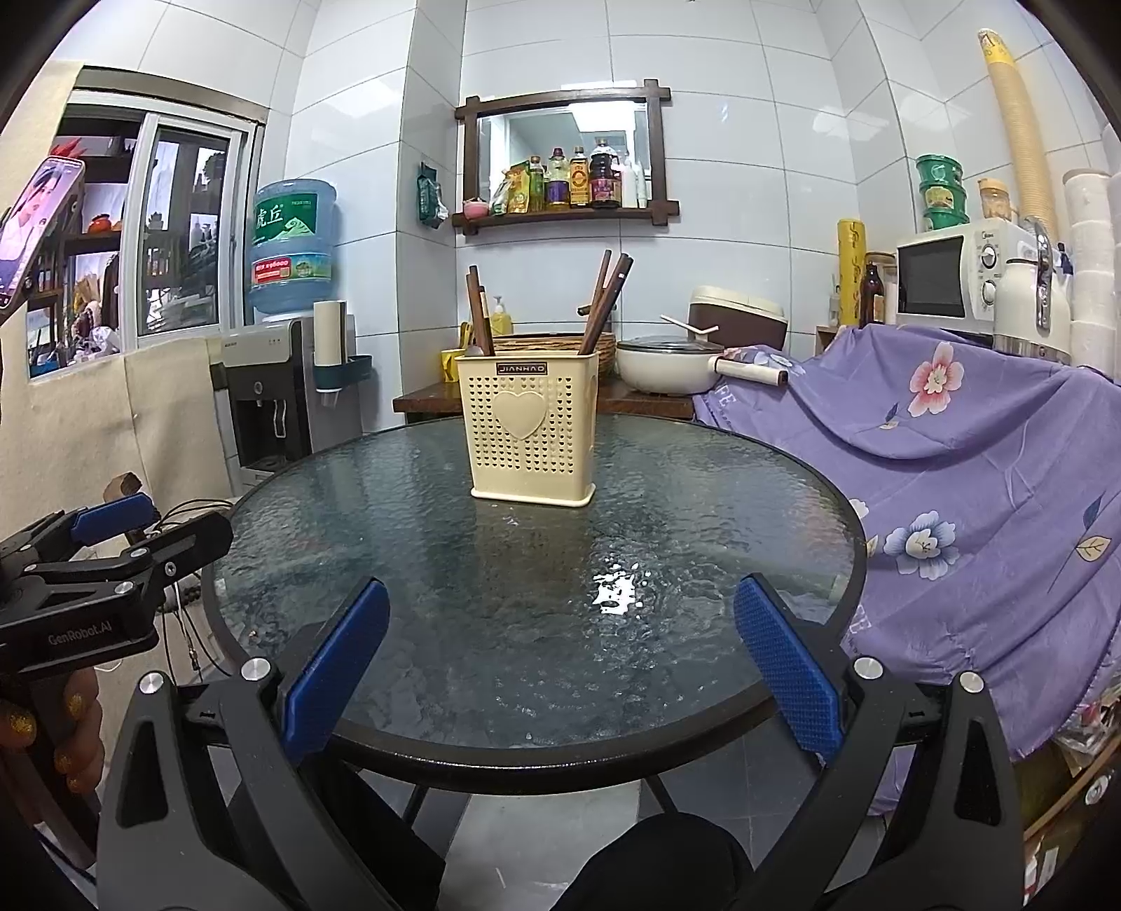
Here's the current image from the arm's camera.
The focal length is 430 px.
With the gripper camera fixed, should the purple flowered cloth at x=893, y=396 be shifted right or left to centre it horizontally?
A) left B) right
A
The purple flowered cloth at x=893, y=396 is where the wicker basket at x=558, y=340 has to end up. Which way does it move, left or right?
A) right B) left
A
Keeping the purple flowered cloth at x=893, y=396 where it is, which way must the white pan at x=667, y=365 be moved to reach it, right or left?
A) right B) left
A
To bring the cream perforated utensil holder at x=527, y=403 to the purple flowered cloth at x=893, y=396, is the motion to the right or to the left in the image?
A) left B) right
B
